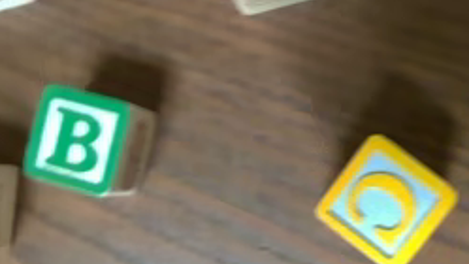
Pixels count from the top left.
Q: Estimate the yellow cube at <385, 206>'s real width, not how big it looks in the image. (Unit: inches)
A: The yellow cube at <385, 206>: about 1.2 inches.
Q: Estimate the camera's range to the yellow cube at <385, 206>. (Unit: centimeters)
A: It's roughly 17.4 centimeters from the lens.
